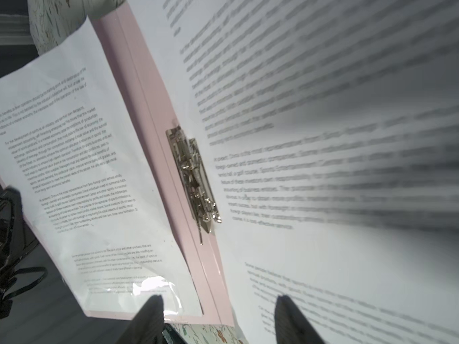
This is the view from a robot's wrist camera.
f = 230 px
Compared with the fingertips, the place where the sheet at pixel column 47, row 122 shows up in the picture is higher.
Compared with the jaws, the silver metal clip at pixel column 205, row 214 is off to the left.
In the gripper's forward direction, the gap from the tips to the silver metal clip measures 9.7 cm.
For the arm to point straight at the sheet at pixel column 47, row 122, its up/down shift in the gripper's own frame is 3.3 cm up.
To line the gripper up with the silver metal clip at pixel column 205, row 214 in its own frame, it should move 1.0 cm left and 2.4 cm down.
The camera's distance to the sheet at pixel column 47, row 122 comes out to 22.9 cm.
